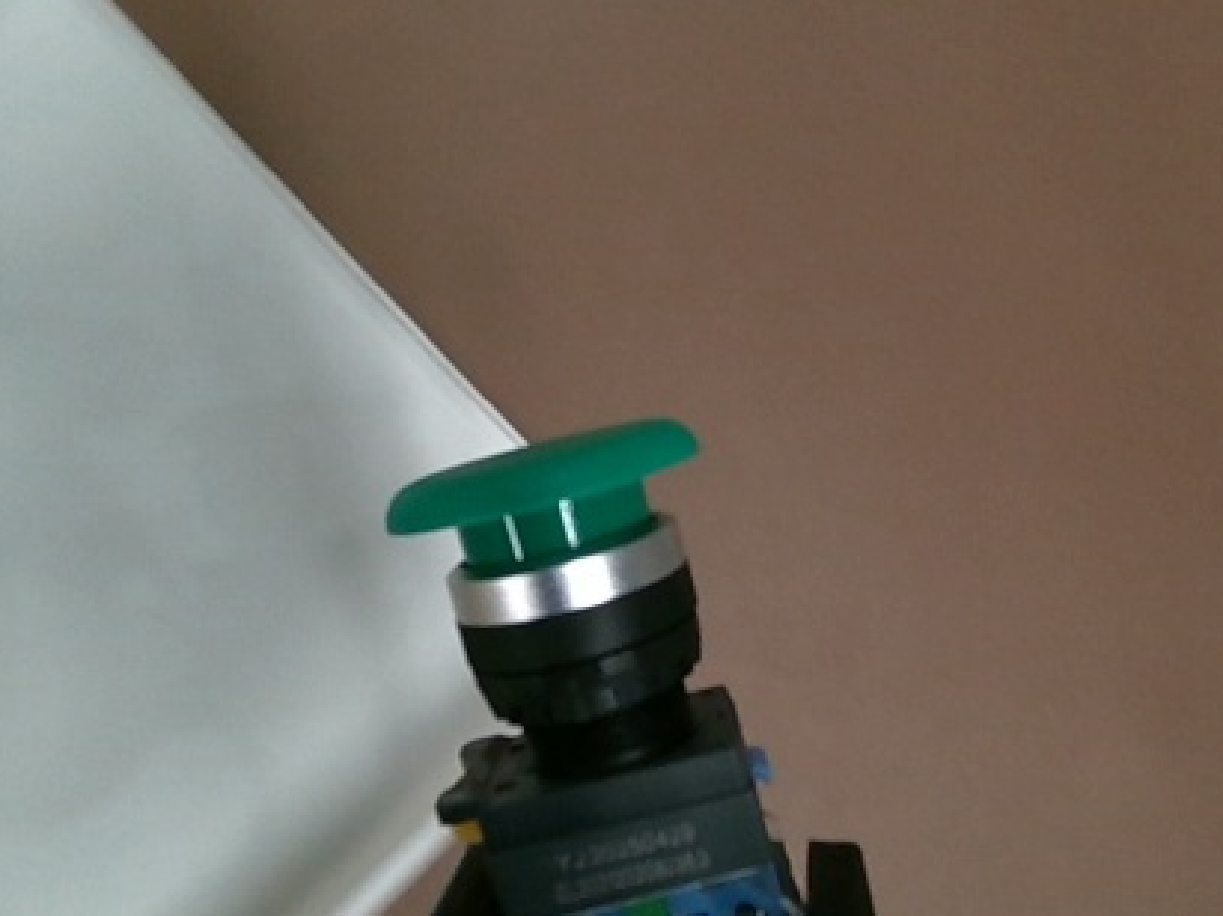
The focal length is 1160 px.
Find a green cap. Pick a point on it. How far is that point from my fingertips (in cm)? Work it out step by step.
Where the fingertips would meet: at (672, 908), depth ~ 16.4 cm
Green cap: at (551, 501), depth ~ 13.3 cm
Ahead = object depth - fingertip depth = 13.3 - 16.4 = -3.1 cm
Right of the fingertips ~ -1.2 cm
Down from the fingertips ~ -5.8 cm
Distance = sqrt(ahead**2 + right**2 + down**2) = sqrt((-3.1)**2 + (-1.2)**2 + (-5.8)**2) = 6.7 cm
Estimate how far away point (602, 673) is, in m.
0.14
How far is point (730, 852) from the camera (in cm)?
13.9
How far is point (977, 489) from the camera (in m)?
0.45
